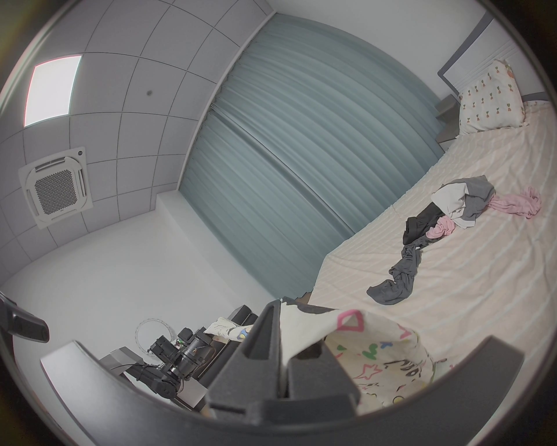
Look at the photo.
[INFO] sensor-to-spot at (213, 231) distance: 8.1 feet
[INFO] sensor-to-spot at (344, 260) distance: 3.5 feet
[INFO] sensor-to-spot at (198, 153) distance: 6.9 feet
